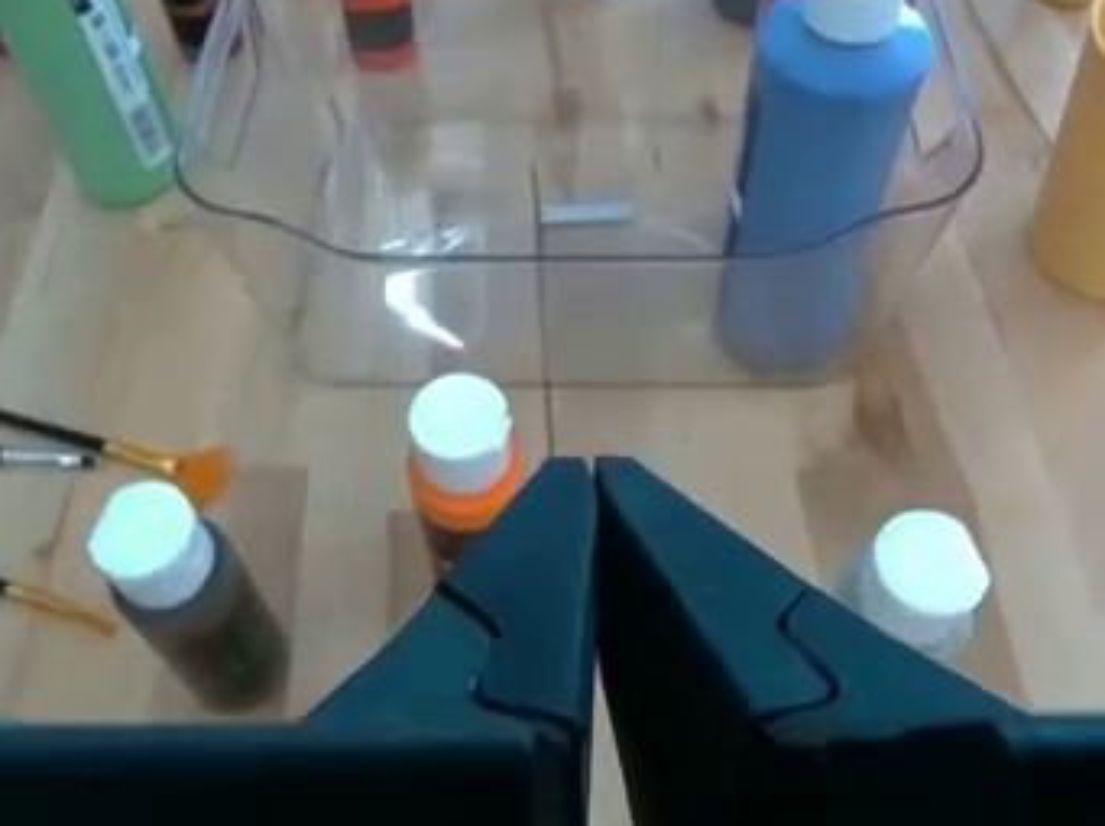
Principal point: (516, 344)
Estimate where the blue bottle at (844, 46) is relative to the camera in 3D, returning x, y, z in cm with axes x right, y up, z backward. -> (9.2, 7.8, -28.9)
